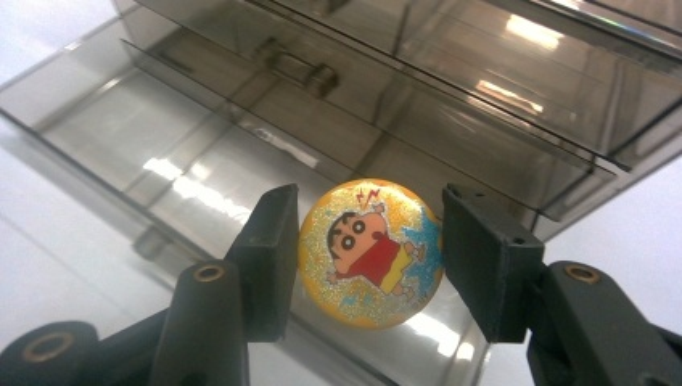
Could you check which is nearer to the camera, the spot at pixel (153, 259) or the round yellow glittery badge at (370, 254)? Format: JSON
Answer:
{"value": "round yellow glittery badge at (370, 254)"}
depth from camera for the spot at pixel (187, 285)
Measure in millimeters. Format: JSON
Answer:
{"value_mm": 63}
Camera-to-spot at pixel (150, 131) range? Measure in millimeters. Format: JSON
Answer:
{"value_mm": 180}
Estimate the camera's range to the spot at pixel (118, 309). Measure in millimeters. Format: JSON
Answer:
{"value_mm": 135}
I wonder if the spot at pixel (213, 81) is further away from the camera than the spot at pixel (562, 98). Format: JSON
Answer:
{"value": true}
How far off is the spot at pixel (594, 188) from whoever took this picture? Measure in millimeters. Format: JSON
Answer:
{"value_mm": 111}
